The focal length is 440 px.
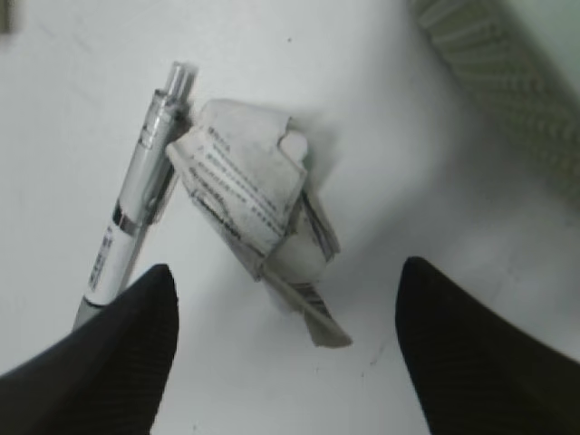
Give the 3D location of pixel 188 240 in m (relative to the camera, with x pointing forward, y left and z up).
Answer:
(0.172, 0.040, -0.016)

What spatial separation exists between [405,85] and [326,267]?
2.84 inches

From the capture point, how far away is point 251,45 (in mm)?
152

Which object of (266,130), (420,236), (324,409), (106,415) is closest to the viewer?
(106,415)

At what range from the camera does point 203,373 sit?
0.610 ft

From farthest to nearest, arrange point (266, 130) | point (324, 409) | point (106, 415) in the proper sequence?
point (324, 409) → point (266, 130) → point (106, 415)

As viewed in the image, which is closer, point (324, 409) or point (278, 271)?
point (278, 271)

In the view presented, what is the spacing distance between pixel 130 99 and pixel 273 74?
0.171ft

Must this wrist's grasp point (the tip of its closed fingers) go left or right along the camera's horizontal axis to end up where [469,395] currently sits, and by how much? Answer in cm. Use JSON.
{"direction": "right", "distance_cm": 3.4}

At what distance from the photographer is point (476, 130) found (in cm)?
15.4

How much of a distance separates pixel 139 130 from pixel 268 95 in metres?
0.049

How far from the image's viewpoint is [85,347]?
0.079 m

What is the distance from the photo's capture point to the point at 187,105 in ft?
0.521

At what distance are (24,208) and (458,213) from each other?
6.45 inches

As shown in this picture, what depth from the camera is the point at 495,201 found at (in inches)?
6.31

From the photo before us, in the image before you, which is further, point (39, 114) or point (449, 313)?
point (39, 114)

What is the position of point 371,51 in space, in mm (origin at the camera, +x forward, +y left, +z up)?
(150, -27, 50)

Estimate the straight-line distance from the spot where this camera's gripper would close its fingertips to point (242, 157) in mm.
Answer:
52

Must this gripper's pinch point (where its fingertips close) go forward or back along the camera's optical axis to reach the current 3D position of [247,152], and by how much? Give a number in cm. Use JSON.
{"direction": "forward", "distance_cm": 2.7}

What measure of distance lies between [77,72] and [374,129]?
0.107 meters

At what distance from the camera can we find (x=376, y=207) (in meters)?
0.164

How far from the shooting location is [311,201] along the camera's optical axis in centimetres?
16.4

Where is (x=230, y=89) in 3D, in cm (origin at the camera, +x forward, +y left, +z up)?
(15.7, 2.2, 3.9)

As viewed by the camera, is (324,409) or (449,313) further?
(324,409)

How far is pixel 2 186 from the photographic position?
0.562 feet

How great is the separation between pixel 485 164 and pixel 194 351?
134mm

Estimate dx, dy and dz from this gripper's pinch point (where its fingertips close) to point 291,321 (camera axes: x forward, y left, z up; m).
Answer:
(0.056, -0.001, -0.023)
